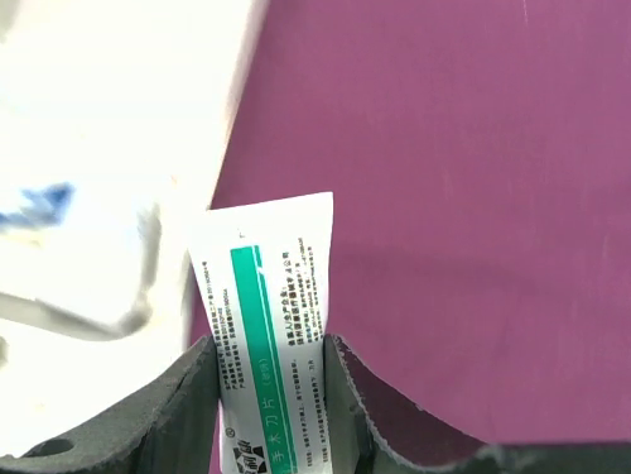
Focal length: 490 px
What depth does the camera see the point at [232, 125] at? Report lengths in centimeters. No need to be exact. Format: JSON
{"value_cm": 26}

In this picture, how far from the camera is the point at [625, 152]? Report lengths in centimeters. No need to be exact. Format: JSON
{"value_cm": 29}

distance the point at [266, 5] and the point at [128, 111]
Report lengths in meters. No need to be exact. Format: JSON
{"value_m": 0.09}

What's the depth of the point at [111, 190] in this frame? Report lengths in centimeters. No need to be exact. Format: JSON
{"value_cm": 25}

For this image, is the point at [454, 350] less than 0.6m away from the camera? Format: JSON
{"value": true}

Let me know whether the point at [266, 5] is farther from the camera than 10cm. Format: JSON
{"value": true}

